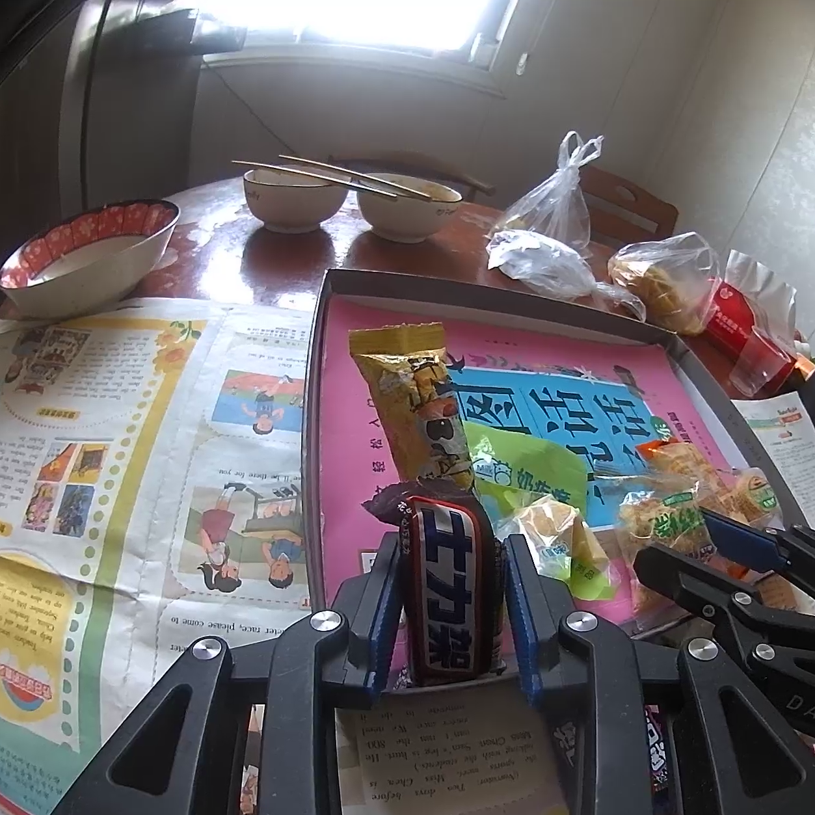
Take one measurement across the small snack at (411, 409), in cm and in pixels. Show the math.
Real size ≈ 2.6 cm
Opposite edges: (378, 416), (456, 400)
Size in pixels = √((456 − 378)² + (416 − 400)²) = 80 px
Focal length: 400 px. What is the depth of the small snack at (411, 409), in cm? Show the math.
Distance = focal length × real size / size in pixels = 400 × 2.6 / 80 = 13.0 cm
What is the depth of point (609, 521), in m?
0.189
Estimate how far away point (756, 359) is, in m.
0.384
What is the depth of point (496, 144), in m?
0.995
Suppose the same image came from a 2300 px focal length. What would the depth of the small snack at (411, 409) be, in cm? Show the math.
Distance = focal length × real size / size in pixels = 2300 × 2.6 / 80 = 74.8 cm
